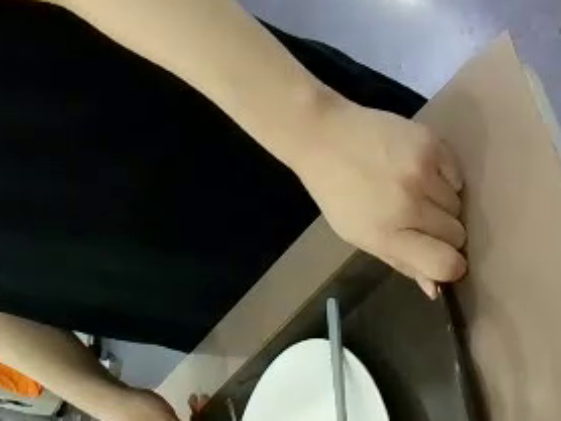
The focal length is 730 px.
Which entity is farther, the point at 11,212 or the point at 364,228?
the point at 11,212

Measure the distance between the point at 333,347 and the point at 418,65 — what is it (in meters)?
1.658

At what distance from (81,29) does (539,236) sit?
0.392 metres

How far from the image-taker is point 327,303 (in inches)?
21.65

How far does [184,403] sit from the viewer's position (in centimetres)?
84.7

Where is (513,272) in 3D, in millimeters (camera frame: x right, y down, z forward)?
(144, 36, 435)

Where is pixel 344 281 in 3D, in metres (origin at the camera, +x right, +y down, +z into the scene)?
(0.049, 0.054, 0.564)

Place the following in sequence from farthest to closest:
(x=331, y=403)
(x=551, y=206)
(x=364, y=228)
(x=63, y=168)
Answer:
(x=63, y=168)
(x=331, y=403)
(x=364, y=228)
(x=551, y=206)

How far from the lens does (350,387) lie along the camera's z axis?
0.534 meters

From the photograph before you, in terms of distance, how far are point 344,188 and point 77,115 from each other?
251mm

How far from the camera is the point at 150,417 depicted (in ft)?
2.508

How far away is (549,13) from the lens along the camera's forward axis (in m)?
1.627

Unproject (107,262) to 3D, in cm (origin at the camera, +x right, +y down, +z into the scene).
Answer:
(-16.5, 4.8, 68.5)

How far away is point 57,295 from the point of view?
0.708m

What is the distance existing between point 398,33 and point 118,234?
5.650 feet

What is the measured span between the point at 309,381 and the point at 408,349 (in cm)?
11.1

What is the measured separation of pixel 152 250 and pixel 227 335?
5.75 inches

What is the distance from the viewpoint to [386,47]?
2243mm

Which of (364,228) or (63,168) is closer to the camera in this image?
(364,228)

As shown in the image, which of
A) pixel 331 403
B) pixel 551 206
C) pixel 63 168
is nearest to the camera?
pixel 551 206

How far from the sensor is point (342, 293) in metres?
0.567

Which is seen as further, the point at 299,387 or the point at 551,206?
the point at 299,387

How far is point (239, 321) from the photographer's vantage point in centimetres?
75.4
